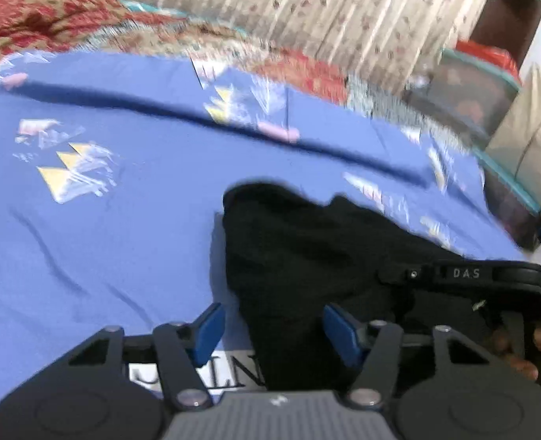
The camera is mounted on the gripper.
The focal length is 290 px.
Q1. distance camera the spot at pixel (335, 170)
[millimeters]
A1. About 526 millimeters from the camera.

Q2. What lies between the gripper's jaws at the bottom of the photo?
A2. A piece of dark cloth lies between the jaws.

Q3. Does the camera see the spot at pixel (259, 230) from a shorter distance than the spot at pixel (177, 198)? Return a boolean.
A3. true

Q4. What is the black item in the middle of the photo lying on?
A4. A blue patterned sheet

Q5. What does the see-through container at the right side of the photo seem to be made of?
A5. It seems to be made of clear plastic.

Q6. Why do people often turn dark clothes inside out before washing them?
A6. It helps keep the outer side from fading and wearing.

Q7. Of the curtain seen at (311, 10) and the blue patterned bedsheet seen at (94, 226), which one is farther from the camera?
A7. The curtain.

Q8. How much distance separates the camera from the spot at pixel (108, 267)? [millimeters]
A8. 204 millimeters, roughly.

